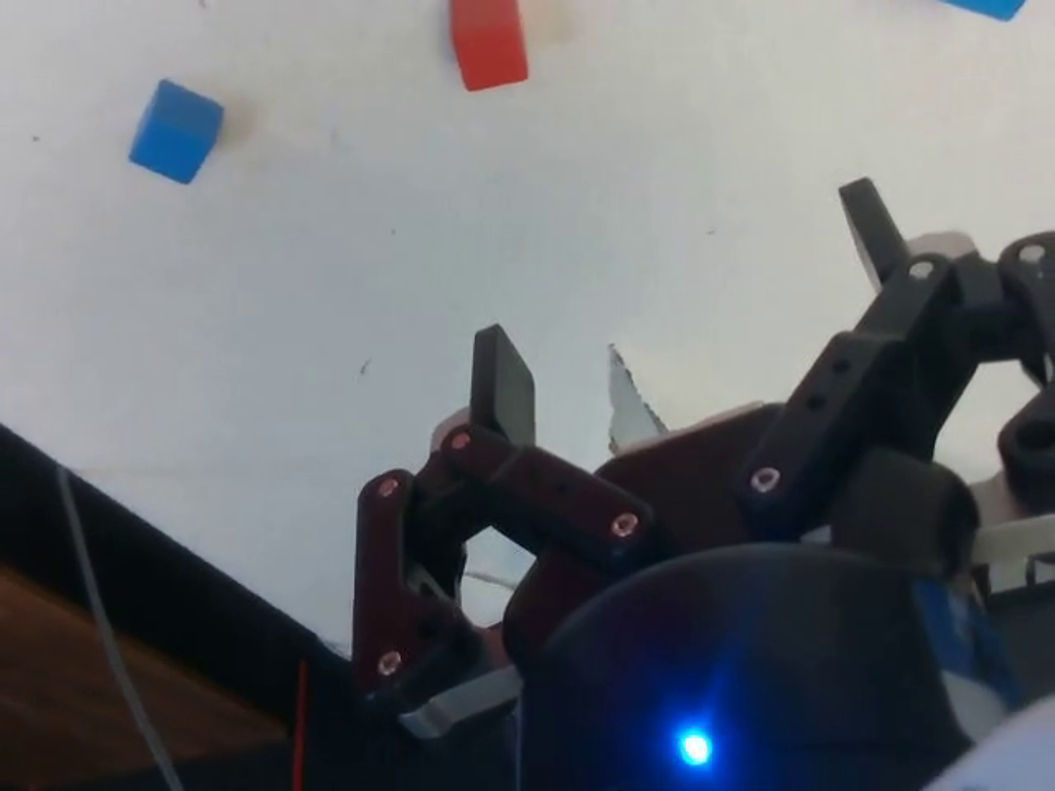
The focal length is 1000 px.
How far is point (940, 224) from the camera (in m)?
0.562
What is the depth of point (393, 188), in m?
0.515
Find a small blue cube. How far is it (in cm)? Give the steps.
Position in the image: (177, 132)
Edges: (160, 172), (195, 92)
Size in the image = sqrt((195 - 160)^2 + (172 - 92)^2) = 87 px
True size: about 4.0 cm
Distance from the camera = focal length * true size / size in the image = 1000 * 4.0 / 87 = 46.0 cm
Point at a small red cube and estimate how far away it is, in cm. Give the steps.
Position in the image: (497, 37)
Edges: (453, 47), (523, 36)
Size in the image = sqrt((523 - 453)^2 + (47 - 36)^2) = 71 px
True size: about 2.9 cm
Distance from the camera = focal length * true size / size in the image = 1000 * 2.9 / 71 = 40.8 cm
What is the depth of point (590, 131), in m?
0.494
